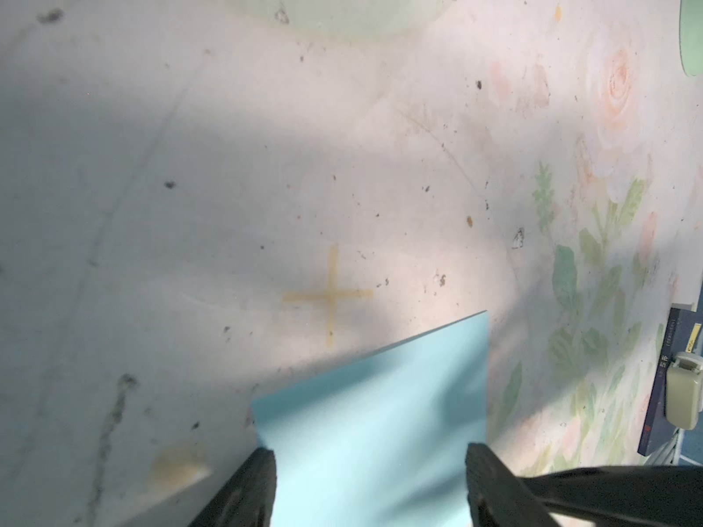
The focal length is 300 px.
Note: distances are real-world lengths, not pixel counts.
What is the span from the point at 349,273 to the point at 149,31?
0.07m

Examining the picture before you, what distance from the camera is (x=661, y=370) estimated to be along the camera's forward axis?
34.3 centimetres

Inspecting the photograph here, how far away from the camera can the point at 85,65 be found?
67 millimetres

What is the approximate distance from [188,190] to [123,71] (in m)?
0.03

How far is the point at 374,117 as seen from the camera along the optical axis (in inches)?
4.04

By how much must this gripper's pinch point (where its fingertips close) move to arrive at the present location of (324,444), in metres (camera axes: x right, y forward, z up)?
(-0.016, 0.014, -0.006)

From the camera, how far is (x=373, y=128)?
103 millimetres

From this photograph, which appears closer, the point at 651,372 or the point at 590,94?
the point at 590,94

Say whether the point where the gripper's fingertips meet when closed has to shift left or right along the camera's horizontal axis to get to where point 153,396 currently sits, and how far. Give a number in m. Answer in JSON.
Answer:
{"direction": "left", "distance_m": 0.057}

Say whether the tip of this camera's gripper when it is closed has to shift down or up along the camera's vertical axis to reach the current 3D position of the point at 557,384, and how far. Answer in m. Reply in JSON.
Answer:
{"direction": "down", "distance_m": 0.028}

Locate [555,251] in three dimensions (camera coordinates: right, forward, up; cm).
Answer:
(12.8, 17.8, 0.7)

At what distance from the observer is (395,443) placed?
0.12m

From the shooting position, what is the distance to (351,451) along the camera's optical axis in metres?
0.11

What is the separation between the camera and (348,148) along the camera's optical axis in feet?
0.32

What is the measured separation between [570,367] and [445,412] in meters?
0.14

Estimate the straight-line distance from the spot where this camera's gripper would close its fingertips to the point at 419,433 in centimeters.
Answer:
5.0

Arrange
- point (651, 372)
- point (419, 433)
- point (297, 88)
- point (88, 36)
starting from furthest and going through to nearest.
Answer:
point (651, 372)
point (419, 433)
point (297, 88)
point (88, 36)

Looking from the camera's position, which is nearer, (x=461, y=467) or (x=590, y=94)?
(x=461, y=467)

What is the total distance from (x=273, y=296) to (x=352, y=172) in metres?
0.05

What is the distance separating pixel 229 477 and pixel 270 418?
0.02 meters

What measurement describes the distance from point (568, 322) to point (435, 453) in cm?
13.9

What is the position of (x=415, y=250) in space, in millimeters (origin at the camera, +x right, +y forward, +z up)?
(26, 118, 5)

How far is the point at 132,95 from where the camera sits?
71 millimetres

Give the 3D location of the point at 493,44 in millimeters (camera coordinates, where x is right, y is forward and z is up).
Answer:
(61, 128, 88)

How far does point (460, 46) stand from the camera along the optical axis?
0.12m

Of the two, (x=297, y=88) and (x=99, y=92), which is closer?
(x=99, y=92)

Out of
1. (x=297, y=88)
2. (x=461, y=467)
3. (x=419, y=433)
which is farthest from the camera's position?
(x=461, y=467)
